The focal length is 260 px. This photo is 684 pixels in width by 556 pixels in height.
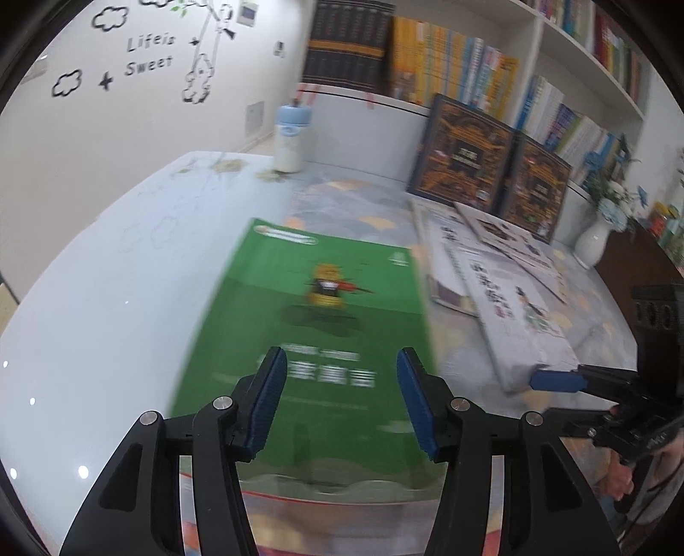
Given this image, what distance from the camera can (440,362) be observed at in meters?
0.227

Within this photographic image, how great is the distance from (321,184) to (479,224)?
1.030ft

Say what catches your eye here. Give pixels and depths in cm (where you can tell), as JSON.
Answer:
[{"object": "table", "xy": [107, 308]}, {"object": "white books", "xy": [505, 300], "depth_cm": 29.9}, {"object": "green book", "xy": [316, 325], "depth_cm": 18.1}]

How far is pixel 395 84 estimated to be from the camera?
45.6cm

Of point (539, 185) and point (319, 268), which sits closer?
point (319, 268)

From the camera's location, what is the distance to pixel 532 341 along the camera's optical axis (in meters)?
0.257

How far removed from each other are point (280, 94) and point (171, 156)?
2.288 metres

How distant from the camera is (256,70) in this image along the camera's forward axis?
203.9 cm

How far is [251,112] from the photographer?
235.2cm

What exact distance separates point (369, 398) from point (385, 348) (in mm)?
42

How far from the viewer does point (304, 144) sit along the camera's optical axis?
1.532 feet

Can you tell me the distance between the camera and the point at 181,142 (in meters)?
1.453

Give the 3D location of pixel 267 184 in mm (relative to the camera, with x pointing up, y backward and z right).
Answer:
(186, -446, -131)

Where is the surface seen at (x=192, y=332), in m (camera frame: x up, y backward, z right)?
(-0.042, -0.210, -0.133)

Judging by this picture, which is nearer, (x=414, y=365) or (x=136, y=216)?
(x=414, y=365)

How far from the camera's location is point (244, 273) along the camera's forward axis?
0.645ft

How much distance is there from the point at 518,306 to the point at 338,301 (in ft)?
0.861

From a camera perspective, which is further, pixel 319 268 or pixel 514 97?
pixel 514 97
